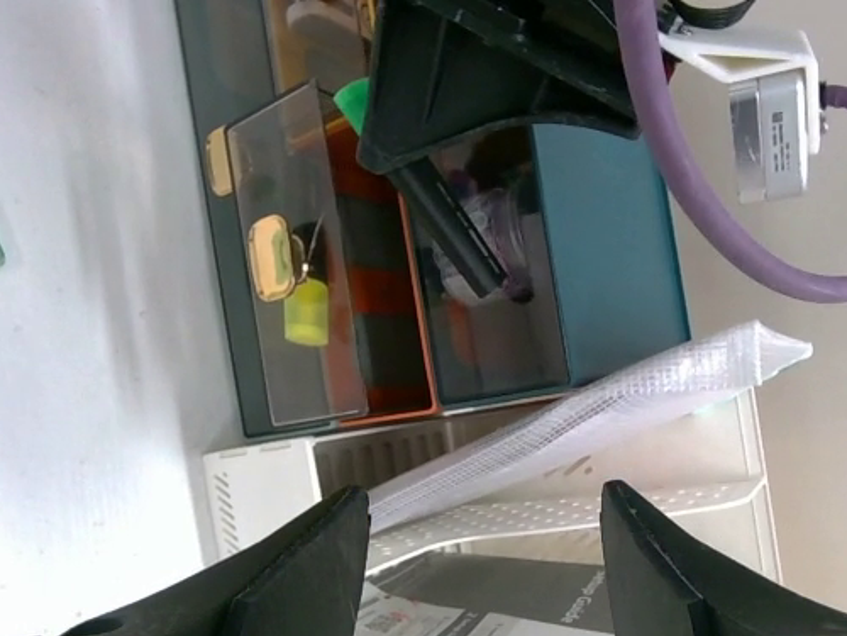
Suppose a half-photo thumbnail must exclude the part of the white file rack at (285, 467). Which half, right or left, should it show?
=> right
Suppose the photo fades out column by column, beginning on the right. Is the white file rack at (285, 467) gone before the middle of the picture?
=> no
